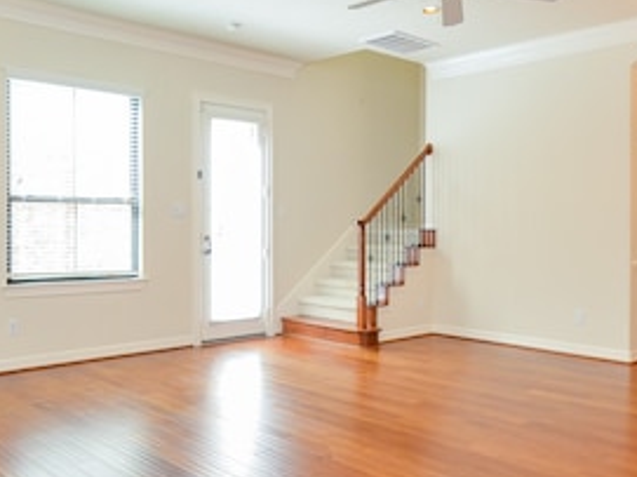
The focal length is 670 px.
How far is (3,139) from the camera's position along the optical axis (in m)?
5.34

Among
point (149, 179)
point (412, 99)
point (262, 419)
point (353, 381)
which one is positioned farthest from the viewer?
point (412, 99)

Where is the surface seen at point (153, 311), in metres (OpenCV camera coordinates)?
(-1.49, 0.65, 6.27)

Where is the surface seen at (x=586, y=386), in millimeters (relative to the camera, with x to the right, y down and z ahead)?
(2022, 1103, 5030)

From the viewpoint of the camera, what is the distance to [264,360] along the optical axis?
5.93 metres

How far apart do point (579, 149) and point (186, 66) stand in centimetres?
376

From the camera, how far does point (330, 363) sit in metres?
5.85

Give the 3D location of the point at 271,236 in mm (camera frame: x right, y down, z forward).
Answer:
(-475, -40, 7002)

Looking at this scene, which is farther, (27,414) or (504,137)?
(504,137)

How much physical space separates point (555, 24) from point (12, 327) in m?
5.21

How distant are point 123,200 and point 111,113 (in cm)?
77

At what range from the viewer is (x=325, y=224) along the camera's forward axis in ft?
24.8

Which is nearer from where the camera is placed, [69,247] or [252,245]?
[69,247]

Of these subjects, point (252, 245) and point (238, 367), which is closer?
point (238, 367)

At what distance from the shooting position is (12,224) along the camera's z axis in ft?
17.9

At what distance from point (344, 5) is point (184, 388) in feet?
10.4

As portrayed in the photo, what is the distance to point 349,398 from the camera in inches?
186

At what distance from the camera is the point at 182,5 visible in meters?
5.35

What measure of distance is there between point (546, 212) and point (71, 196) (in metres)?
4.31

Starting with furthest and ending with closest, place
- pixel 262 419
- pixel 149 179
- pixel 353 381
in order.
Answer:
pixel 149 179 > pixel 353 381 > pixel 262 419

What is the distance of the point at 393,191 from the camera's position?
7117mm

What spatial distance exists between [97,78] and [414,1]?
2.78 meters

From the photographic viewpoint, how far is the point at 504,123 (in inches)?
263
